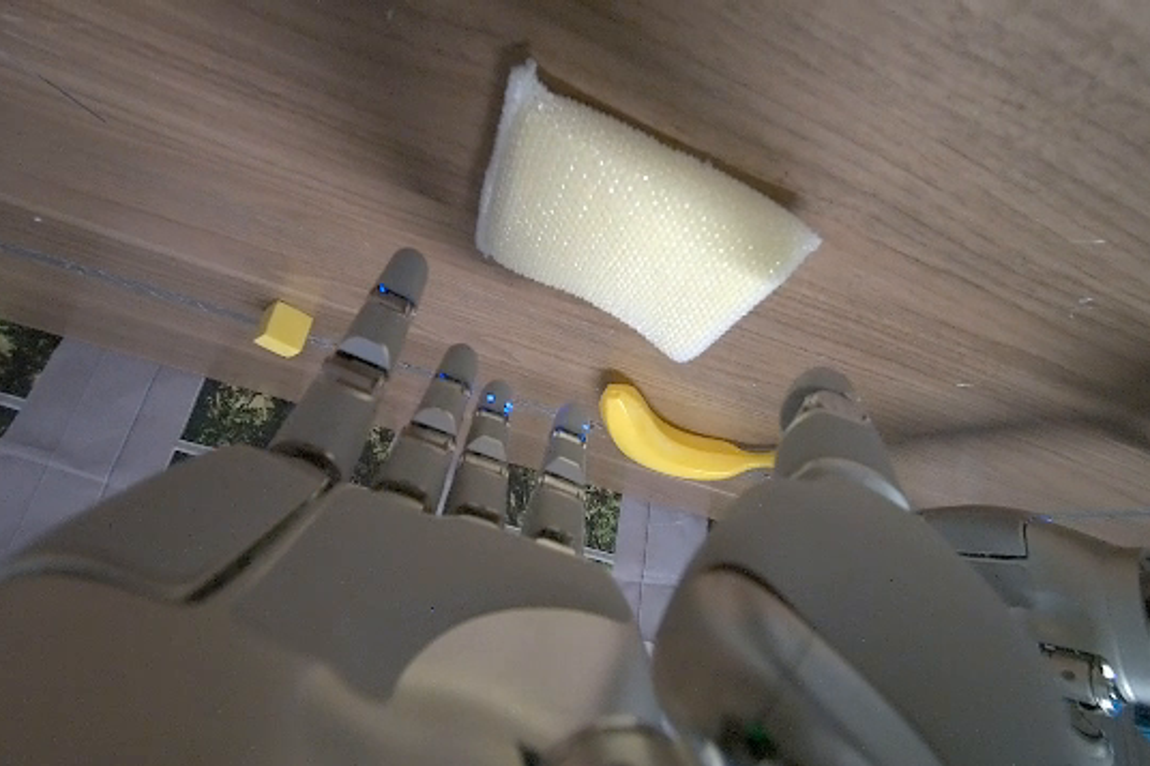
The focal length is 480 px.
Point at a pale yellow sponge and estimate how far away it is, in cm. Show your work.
Position in the image: (636, 237)
Endpoints: (494, 150), (758, 303)
Span in pixels = √((758 - 494)² + (303 - 150)²) = 305 px
True span ≈ 10.2 cm
Distance = focal length · true span / span in pixels = 480 · 10.2 / 305 = 16.1 cm
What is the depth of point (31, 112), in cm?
20.0
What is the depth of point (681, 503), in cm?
67.1
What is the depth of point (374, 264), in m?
0.252
